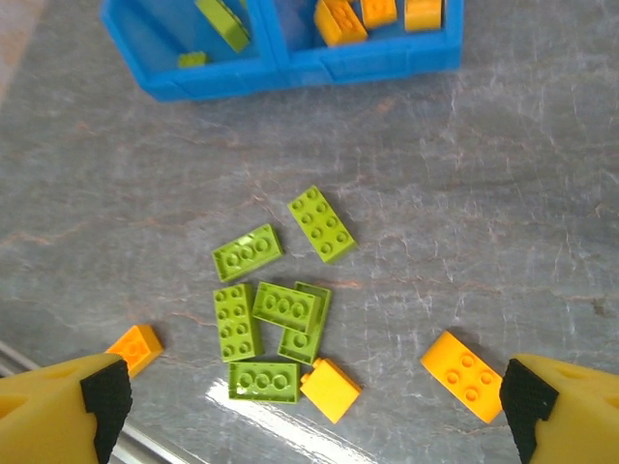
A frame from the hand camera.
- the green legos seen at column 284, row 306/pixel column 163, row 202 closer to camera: The green legos seen at column 284, row 306
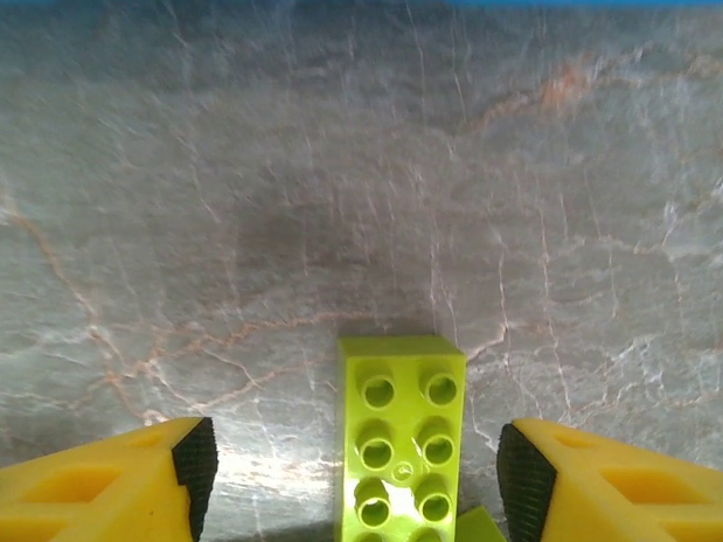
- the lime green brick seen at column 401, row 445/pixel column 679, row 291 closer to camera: The lime green brick seen at column 401, row 445
